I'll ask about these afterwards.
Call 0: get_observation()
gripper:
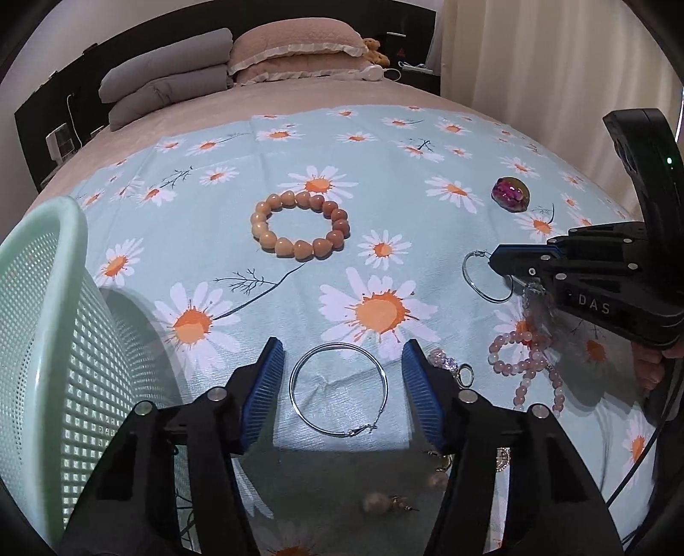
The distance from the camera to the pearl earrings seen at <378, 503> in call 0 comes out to 7.8 cm.
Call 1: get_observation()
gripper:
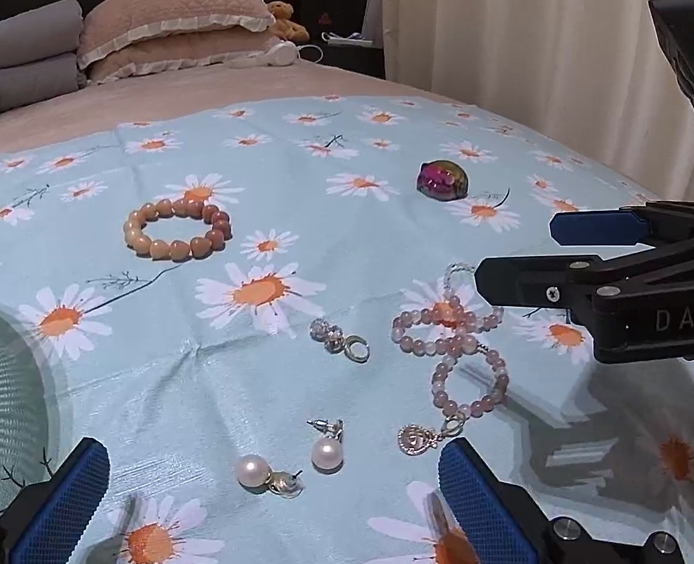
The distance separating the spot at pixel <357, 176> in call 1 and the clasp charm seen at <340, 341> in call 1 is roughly 19.5 cm.
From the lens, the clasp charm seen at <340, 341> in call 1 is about 18.2 cm away.
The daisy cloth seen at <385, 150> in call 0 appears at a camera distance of 27.7 cm.
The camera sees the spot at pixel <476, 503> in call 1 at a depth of 8.6 cm.
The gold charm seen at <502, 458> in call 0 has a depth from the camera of 8.4 cm.
